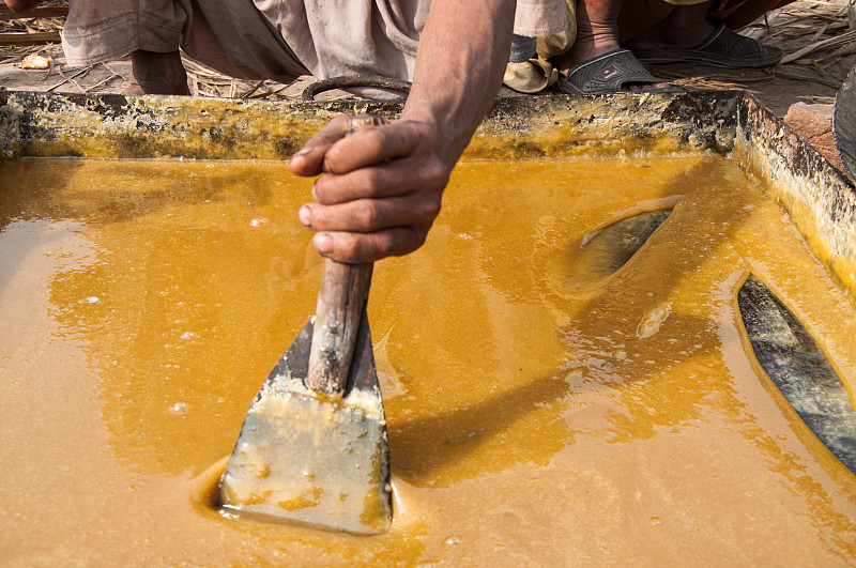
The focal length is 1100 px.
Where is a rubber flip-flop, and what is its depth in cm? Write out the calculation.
Location: (718, 51)
Edge pixels: (633, 54), (783, 51)
Size in the image = √((783 − 633)² + (54 − 51)²) = 150 px
Actual size ≈ 22.2 cm
Depth = focal length × actual size ÷ size in the image = 1100 × 22.2 ÷ 150 = 162.8 cm
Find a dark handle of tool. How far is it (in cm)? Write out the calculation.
Location: (338, 307)
Edge pixels: (327, 393), (366, 114)
Size in the image = √((366 − 327)² + (393 − 114)²) = 282 px
Actual size ≈ 19.7 cm
Depth = focal length × actual size ÷ size in the image = 1100 × 19.7 ÷ 282 = 76.8 cm
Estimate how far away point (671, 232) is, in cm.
105.4
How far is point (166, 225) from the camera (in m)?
1.037
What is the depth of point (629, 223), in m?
1.078
